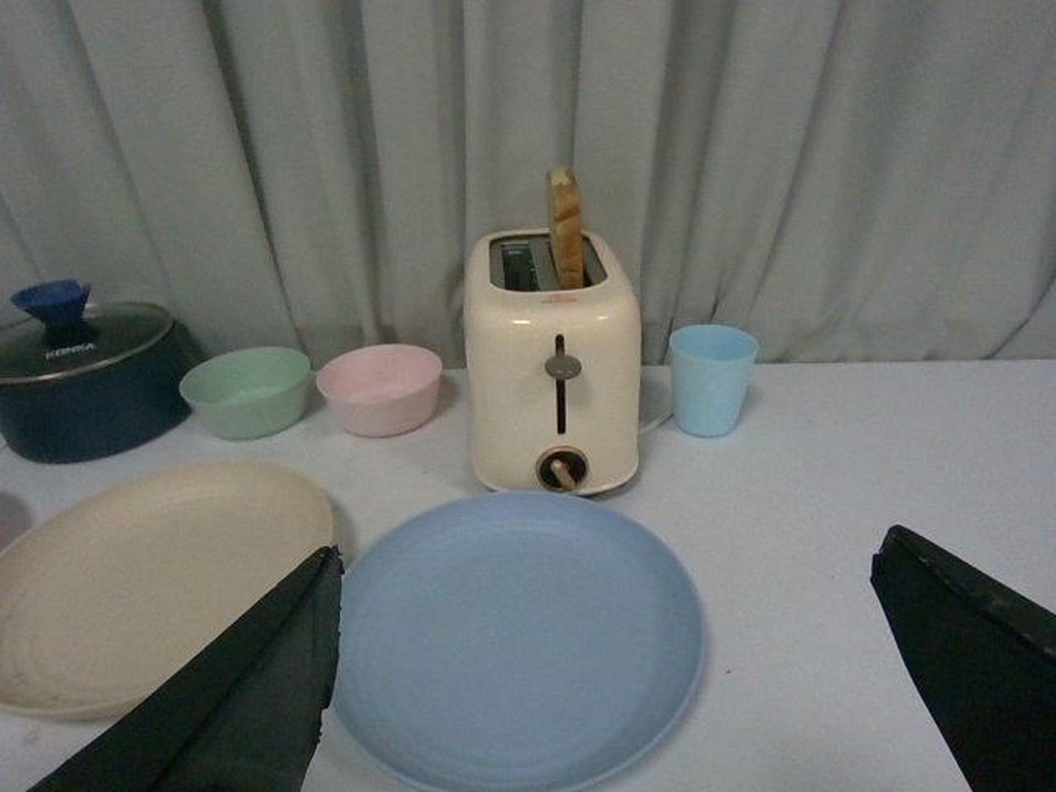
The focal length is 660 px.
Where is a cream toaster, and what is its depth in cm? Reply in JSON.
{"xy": [551, 350], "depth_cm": 44.9}
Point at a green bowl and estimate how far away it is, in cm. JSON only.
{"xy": [236, 380], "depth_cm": 67.7}
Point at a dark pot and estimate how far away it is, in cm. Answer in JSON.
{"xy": [89, 380], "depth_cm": 56.4}
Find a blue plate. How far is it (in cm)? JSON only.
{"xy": [522, 627], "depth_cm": 41.2}
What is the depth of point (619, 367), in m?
0.468
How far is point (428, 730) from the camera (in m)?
0.352
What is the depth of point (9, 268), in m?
0.646
